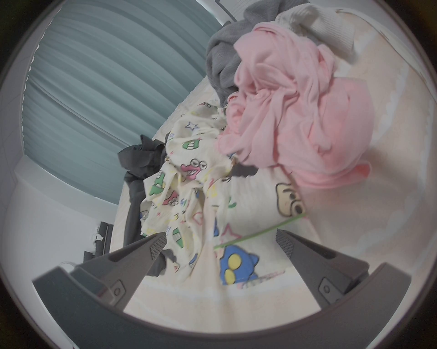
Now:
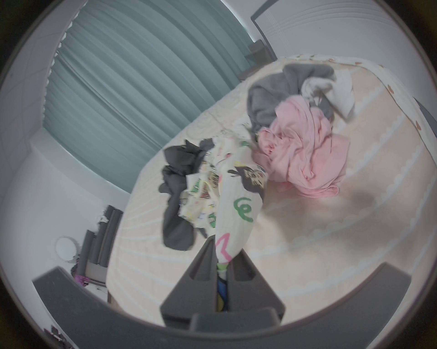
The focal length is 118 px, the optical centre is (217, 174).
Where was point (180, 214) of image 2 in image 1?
[141, 232]
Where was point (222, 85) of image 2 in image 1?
[197, 78]
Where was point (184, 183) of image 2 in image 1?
[142, 190]
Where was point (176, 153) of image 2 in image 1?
[130, 154]
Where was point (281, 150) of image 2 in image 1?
[258, 109]
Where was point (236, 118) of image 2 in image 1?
[206, 101]
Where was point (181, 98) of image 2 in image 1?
[154, 96]
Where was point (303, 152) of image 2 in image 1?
[300, 101]
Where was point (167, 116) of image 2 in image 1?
[142, 118]
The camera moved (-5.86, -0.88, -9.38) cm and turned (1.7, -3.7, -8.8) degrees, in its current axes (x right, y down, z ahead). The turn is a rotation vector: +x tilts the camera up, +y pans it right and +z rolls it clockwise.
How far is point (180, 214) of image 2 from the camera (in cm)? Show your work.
In image 1: (141, 232)
Lens distortion: too large to triangulate
Depth by eye ≈ 30.3 cm
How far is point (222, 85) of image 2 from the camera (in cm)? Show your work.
In image 1: (197, 78)
Lens distortion: too large to triangulate
Depth by eye ≈ 108.9 cm
